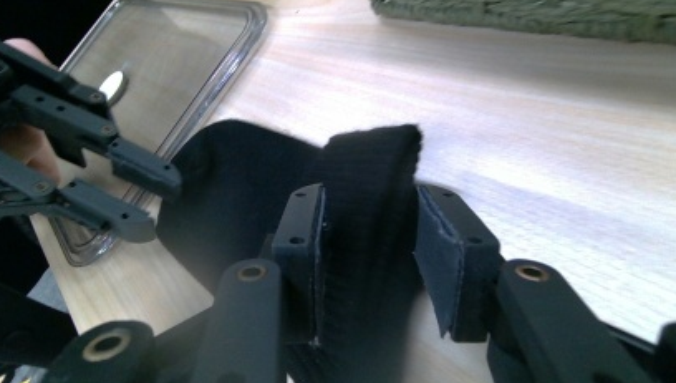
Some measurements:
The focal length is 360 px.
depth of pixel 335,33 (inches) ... 7.8
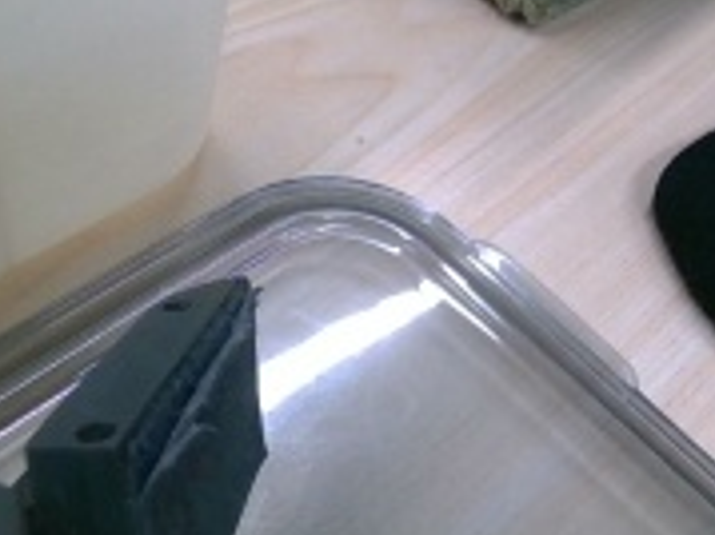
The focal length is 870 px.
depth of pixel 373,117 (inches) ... 7.9
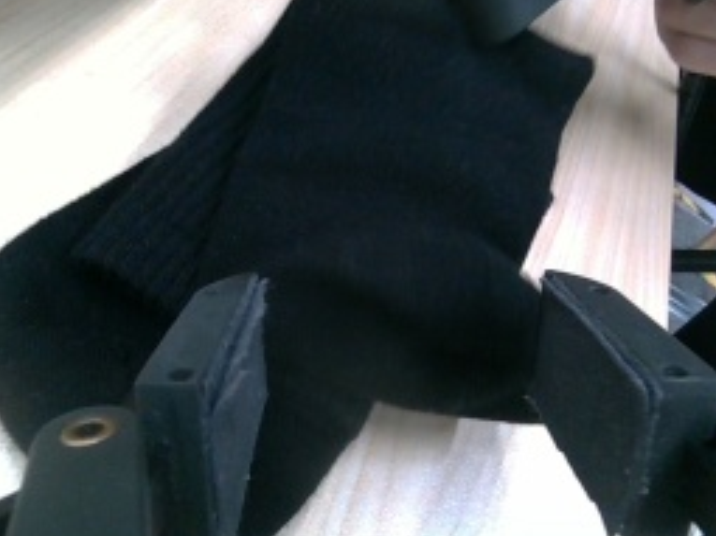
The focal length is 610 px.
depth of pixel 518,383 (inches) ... 4.6
